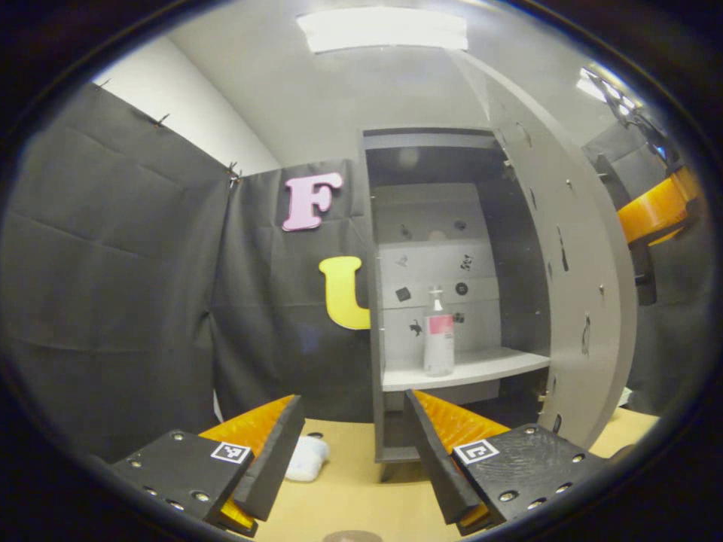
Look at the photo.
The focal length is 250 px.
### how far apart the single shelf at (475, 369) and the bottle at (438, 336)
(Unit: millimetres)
About 137 millimetres

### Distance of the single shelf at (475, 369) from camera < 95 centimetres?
Yes

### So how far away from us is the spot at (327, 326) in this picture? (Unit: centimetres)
About 98 centimetres

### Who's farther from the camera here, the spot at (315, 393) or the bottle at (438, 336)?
The spot at (315, 393)

